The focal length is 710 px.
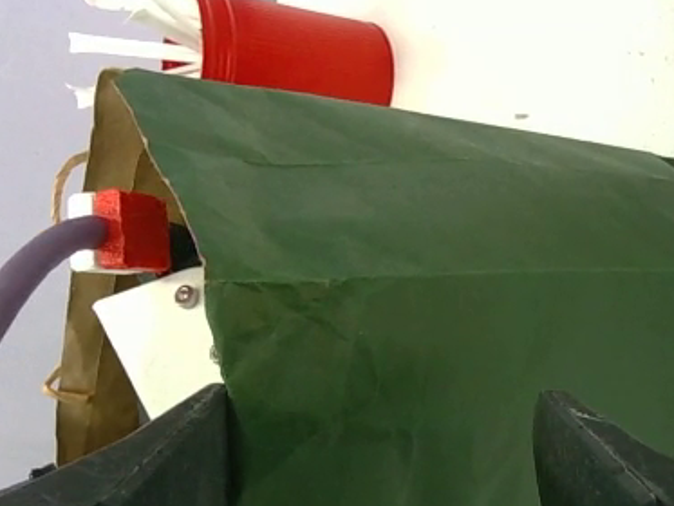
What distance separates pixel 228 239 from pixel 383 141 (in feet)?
0.276

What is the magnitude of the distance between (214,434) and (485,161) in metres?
0.136

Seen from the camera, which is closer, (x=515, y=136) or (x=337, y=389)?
(x=337, y=389)

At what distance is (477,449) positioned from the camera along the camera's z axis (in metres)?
0.183

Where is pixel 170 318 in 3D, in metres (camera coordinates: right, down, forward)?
(-0.038, 0.015, 0.168)

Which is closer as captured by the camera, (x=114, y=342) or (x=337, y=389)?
(x=337, y=389)

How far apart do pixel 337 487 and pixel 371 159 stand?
0.297 feet

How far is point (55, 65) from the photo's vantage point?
2.424ft

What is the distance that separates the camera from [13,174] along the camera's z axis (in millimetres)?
729

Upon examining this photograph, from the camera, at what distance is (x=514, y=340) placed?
6.93 inches

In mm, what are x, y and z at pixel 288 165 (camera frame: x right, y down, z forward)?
(-12, -22, 184)

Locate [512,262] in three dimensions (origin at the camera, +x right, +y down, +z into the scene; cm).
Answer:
(4.3, 0.2, 17.4)

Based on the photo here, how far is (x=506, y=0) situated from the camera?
1.497 feet

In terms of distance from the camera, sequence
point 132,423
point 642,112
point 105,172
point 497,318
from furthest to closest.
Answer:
point 642,112 → point 132,423 → point 105,172 → point 497,318

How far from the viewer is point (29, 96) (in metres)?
0.731

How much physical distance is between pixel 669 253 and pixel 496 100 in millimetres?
265

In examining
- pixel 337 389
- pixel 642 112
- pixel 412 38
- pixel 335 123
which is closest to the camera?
pixel 337 389

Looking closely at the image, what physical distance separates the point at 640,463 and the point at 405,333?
0.068 m

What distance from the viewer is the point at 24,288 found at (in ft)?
0.490

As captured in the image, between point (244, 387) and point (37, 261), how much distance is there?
5.2 centimetres

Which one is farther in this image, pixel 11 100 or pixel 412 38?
pixel 11 100

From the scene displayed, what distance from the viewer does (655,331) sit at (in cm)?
21.1

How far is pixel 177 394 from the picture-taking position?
0.521ft
